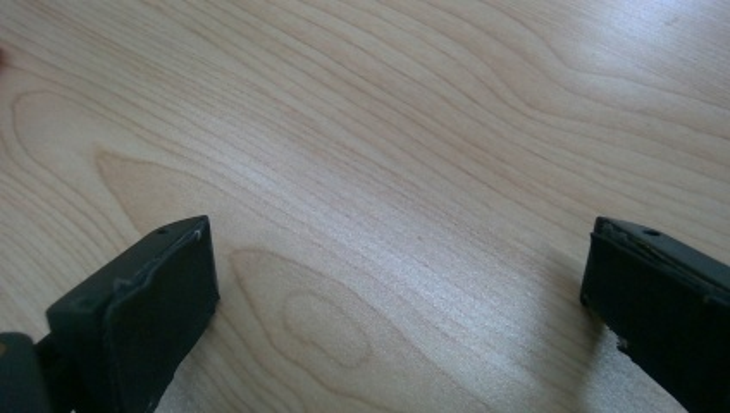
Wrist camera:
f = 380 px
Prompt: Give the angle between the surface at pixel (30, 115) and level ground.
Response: 0°

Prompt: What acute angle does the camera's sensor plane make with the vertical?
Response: 64°

